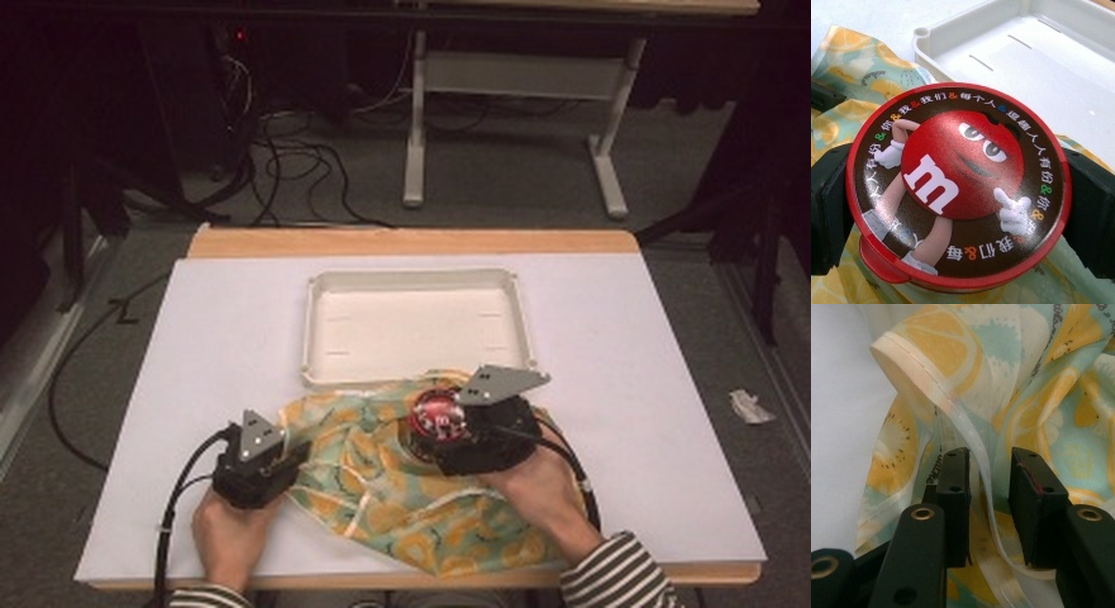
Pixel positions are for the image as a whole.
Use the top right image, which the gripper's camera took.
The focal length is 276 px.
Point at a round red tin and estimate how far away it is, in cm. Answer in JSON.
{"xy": [957, 182], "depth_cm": 8.3}
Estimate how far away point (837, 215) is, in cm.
8.0
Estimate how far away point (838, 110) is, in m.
0.235
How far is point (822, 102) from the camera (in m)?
0.230
